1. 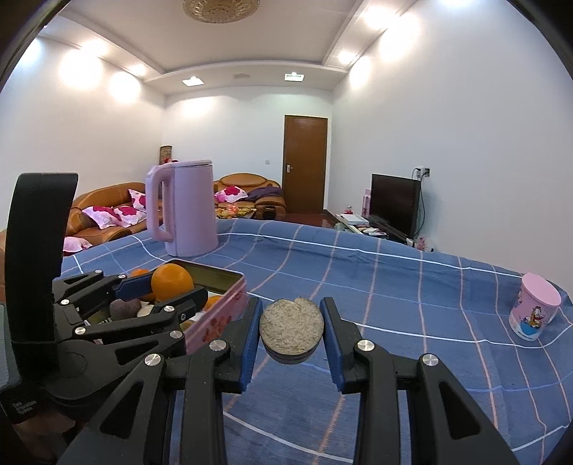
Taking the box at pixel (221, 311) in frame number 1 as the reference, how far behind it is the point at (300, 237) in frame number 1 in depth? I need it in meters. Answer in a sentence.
The point at (300, 237) in frame number 1 is farther by 0.23 m.
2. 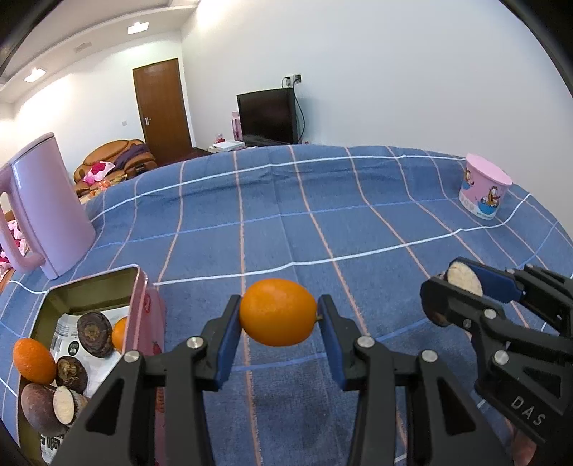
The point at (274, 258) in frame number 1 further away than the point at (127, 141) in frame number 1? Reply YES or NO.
NO.
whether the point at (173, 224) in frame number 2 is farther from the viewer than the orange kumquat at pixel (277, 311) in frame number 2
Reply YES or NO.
YES.
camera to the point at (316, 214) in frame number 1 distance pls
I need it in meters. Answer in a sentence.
The camera is 4.42 m from the point at (316, 214) in frame number 1.
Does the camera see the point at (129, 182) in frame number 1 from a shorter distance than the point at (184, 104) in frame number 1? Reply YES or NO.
YES.
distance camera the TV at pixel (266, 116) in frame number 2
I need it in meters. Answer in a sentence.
It's about 1.53 m away.
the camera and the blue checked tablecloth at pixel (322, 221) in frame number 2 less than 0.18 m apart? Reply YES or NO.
NO.
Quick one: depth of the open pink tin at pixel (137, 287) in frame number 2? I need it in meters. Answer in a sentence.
Its depth is about 0.14 m.
